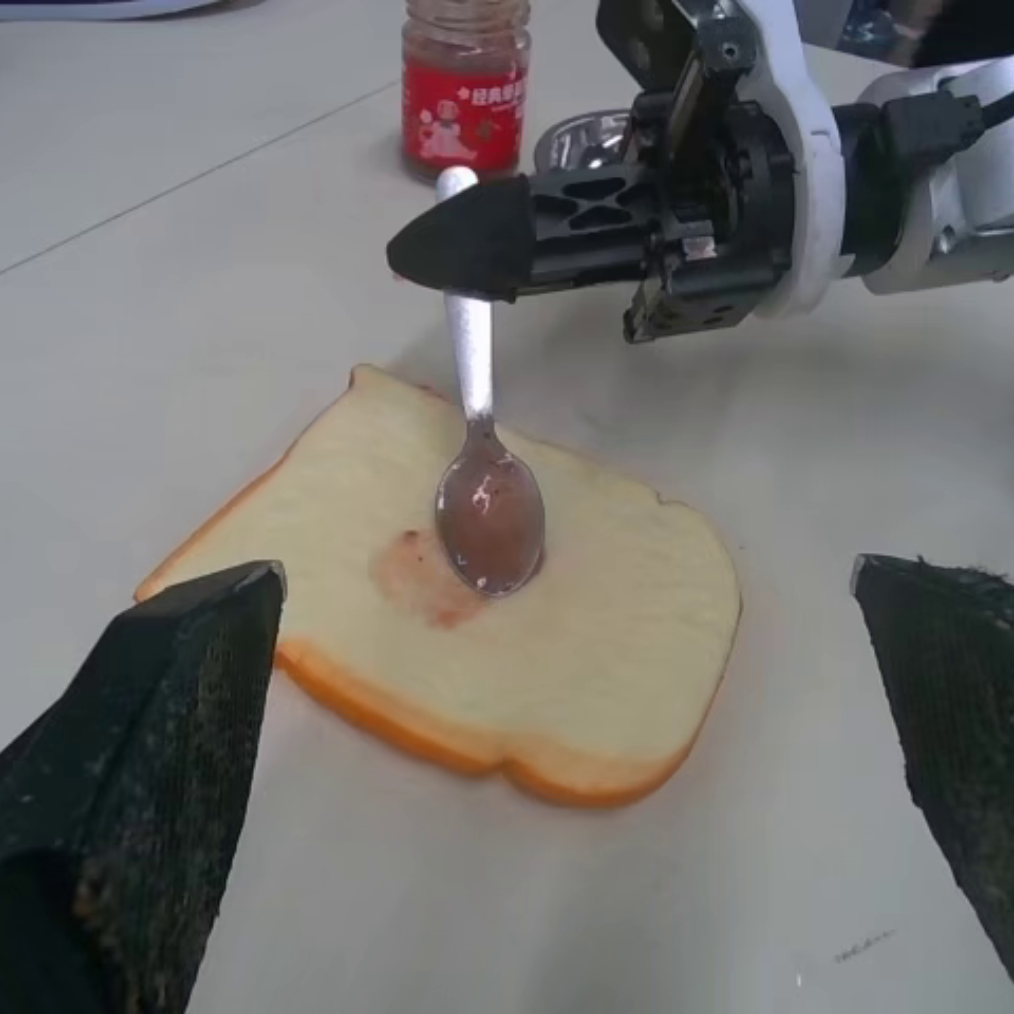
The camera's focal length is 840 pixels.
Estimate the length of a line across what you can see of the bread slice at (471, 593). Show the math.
True size ≈ 13.8 cm
Opposite edges: (244, 492), (711, 700)
Apparent size = √((711 − 244)² + (700 − 492)²) = 511 px
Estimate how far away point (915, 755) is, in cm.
8.9
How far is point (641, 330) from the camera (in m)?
0.250
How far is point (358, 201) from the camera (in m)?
0.388
